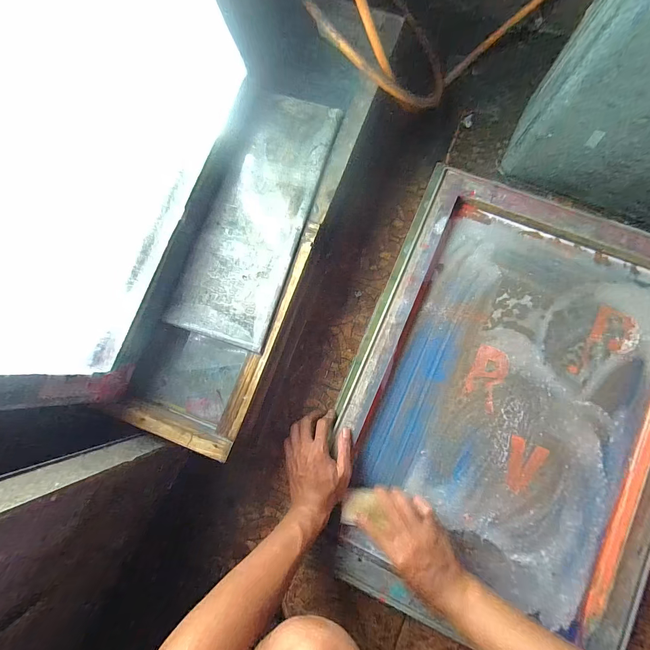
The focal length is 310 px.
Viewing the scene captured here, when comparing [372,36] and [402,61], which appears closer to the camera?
[372,36]

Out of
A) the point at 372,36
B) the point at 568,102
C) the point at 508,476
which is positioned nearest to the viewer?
the point at 568,102

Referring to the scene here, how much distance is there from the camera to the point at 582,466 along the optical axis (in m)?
0.48

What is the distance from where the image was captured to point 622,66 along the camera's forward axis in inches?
13.33

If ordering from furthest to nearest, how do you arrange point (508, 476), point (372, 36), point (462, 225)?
point (462, 225)
point (508, 476)
point (372, 36)

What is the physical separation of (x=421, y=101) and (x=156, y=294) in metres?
0.51

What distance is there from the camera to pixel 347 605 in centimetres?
51.4

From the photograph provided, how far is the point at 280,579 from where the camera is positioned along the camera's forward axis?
0.34 m

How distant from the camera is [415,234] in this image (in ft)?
1.78

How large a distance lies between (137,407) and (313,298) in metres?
0.32

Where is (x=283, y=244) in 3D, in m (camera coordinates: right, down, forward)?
(-0.059, -0.115, 0.448)

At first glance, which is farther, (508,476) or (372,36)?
(508,476)

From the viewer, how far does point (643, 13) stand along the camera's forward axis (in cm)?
29.7

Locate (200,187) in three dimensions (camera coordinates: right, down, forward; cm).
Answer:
(-17.3, -19.1, 43.7)

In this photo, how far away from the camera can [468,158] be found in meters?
0.60

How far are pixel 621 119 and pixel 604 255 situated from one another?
0.22 metres

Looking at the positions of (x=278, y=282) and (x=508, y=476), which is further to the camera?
(x=508, y=476)

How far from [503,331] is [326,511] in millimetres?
396

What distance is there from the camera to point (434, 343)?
0.53 m

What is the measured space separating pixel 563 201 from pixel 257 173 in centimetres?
54.3

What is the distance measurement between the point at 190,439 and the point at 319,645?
0.28 metres

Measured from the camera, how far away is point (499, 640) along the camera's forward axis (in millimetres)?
343

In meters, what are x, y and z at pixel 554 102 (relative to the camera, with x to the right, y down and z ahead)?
(0.303, -0.294, 0.416)
